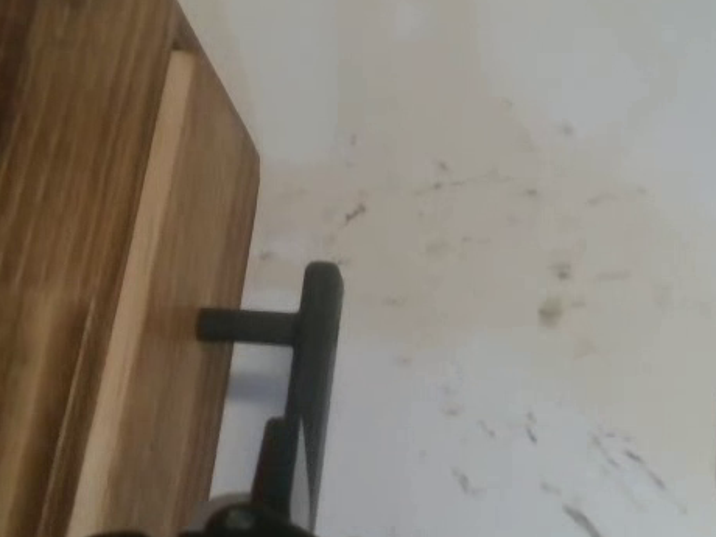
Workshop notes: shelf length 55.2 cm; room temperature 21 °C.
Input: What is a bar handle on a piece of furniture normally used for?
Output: It is gripped to pull a drawer or door open or push it shut.
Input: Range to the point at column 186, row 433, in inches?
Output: 14.2 in.
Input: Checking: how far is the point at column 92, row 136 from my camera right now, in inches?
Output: 12.9 in.
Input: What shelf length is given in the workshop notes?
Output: The notes give a shelf length of 55.2 cm.
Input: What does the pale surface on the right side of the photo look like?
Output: It is a whitish surface with scattered dark marks and smudges.
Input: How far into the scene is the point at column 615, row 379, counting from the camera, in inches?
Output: 15.9 in.
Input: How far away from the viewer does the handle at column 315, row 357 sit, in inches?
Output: 14.1 in.
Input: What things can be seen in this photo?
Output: Brown wooden furniture, a dark bar handle, gripper parts and a marked pale surface.
